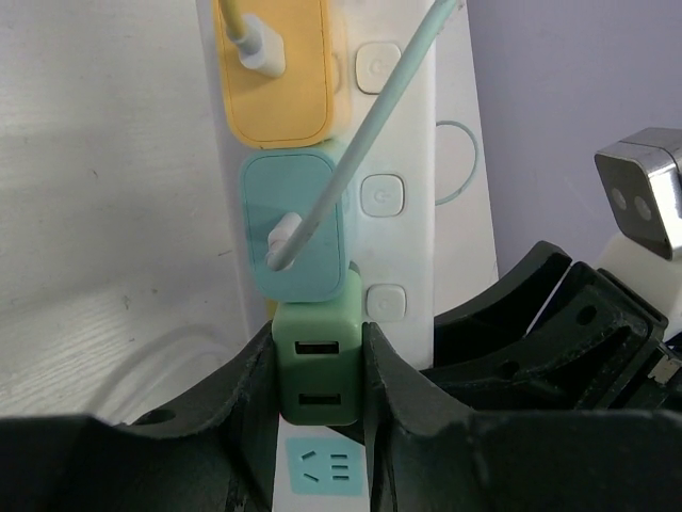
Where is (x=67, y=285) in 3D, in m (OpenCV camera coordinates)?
(-0.132, 0.012, 0.193)

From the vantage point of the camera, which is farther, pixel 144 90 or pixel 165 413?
pixel 144 90

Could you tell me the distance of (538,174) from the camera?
0.56m

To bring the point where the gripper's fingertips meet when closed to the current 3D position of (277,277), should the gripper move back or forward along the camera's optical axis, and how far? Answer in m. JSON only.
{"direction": "back", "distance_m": 0.032}

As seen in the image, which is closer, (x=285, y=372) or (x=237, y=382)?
(x=237, y=382)

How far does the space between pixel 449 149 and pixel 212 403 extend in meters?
0.44

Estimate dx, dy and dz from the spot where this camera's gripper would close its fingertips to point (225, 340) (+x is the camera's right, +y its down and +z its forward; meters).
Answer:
(-0.068, 0.026, 0.109)

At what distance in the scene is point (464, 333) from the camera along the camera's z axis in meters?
0.19

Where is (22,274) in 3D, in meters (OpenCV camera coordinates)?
(-0.142, 0.007, 0.180)

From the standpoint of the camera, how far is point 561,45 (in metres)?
0.49

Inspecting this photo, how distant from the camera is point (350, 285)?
12.9 centimetres

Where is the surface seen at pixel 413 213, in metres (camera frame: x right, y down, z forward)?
(0.021, -0.015, 0.134)

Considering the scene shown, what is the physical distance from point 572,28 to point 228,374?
1.865 feet

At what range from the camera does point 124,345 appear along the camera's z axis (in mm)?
212

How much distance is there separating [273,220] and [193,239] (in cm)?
14.4

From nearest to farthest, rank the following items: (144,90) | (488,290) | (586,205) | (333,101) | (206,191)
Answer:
(333,101)
(488,290)
(144,90)
(206,191)
(586,205)

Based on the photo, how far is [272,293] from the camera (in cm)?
11.8

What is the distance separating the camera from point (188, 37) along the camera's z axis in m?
0.23

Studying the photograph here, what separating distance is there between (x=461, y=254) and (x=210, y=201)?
0.33 m

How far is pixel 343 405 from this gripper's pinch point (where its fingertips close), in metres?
0.03

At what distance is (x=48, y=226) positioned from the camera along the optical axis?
18.6cm

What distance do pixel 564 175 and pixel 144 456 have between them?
1.958ft

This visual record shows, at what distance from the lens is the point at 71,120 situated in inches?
7.56

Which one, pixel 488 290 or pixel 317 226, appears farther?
pixel 488 290

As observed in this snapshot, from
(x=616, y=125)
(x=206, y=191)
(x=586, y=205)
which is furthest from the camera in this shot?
(x=586, y=205)

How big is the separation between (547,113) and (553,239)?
0.17 m

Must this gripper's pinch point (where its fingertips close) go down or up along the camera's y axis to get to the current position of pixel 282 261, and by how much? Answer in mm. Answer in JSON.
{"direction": "up", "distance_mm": 24}
